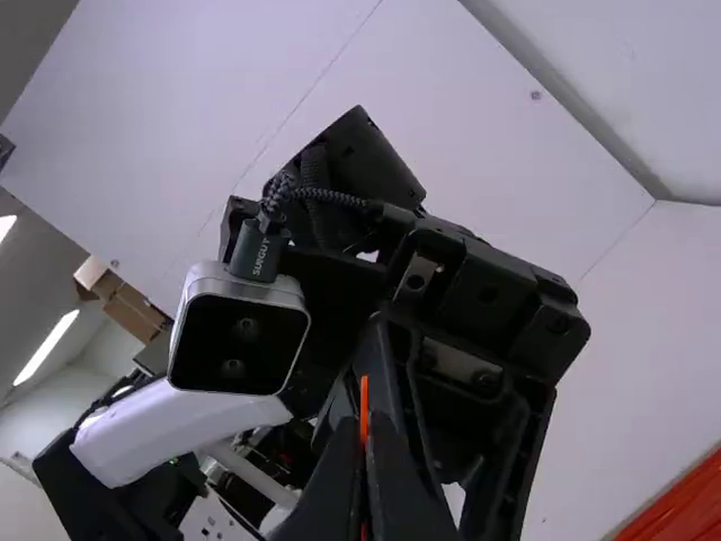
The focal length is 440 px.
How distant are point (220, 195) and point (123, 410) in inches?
21.38

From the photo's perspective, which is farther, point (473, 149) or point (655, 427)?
point (473, 149)

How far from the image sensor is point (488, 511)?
0.360 feet

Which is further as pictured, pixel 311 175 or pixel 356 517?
pixel 311 175

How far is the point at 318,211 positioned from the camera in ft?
0.716

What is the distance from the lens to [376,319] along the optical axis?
14.3 centimetres

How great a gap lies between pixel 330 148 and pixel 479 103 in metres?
0.651

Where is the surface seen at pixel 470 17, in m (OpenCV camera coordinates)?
(0.183, -0.435, 0.738)

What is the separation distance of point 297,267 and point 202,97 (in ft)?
2.351

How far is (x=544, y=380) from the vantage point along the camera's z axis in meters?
0.146

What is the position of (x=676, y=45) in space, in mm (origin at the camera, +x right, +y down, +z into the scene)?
(368, -269, 512)

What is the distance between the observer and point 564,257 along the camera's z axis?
826 mm

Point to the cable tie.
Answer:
(363,409)

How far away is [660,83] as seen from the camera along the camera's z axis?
1.919 feet

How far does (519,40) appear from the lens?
0.753 meters

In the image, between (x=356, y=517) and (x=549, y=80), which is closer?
(x=356, y=517)

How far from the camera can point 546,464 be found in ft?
1.974

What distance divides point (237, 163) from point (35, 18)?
0.370 metres
